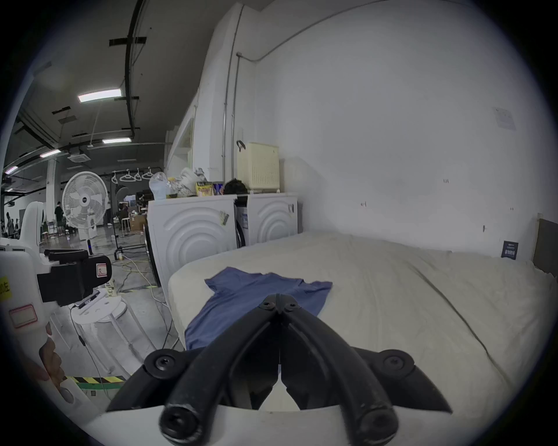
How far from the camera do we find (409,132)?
81.6cm

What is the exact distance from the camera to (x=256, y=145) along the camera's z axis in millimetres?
1421

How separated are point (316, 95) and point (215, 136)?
125.2 cm

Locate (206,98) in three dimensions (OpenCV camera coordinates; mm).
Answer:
(-1056, -1812, 1810)

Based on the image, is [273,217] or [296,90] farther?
[296,90]

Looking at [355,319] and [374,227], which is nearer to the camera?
[355,319]

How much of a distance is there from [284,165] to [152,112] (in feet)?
21.47

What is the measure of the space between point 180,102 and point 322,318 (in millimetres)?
6897

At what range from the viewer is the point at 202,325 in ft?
1.24

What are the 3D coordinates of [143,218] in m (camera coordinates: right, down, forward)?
(-4.419, -0.161, 4.197)

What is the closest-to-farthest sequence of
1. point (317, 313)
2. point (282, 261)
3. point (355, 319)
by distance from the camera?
point (355, 319) < point (317, 313) < point (282, 261)

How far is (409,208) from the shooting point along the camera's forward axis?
925mm

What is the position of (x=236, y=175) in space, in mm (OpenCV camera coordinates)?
(-537, -609, 2000)

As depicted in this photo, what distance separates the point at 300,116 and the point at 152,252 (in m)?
1.77

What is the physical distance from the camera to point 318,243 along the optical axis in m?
1.04

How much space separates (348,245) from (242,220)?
0.76 meters

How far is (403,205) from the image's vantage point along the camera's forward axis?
3.134 ft

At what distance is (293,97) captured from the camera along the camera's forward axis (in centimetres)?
151.1

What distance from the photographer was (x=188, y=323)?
0.39 meters

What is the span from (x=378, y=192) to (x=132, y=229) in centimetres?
586.3

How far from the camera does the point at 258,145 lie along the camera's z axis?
4.738 ft

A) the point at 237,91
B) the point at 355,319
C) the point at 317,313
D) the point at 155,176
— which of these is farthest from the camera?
the point at 237,91

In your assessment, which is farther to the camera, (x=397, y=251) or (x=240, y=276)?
(x=397, y=251)
